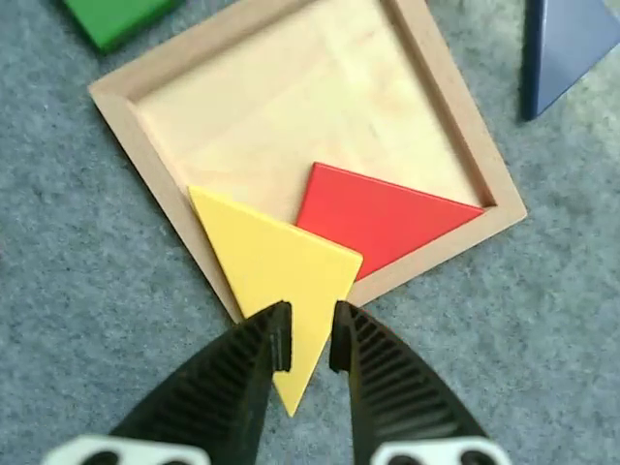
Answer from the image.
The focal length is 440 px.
### Can you estimate how far pixel column 578, row 48 is from pixel column 6, row 109?
a. 21.2 cm
b. 46.2 cm
a. 21.2 cm

### Not the pixel distance, the real one: how far is pixel column 459, row 52 from pixel column 193, row 134?
a. 10.5 cm
b. 4.9 cm
a. 10.5 cm

### Can you tell how far pixel column 578, row 48 is from the camera?
a. 56.8 cm
b. 30.2 cm
c. 16.0 cm
d. 8.5 cm
c. 16.0 cm

